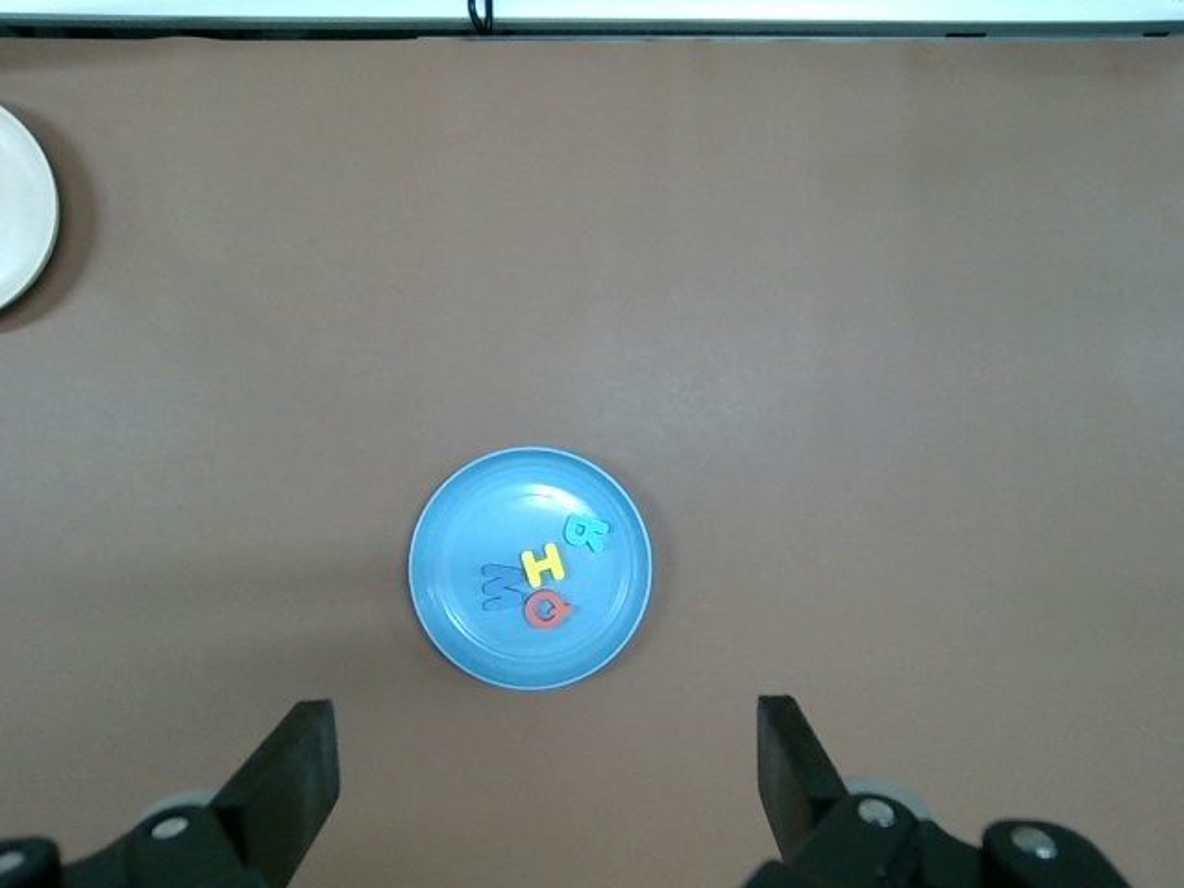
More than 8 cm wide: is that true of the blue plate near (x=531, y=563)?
yep
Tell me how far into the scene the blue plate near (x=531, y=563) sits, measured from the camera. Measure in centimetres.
59.7
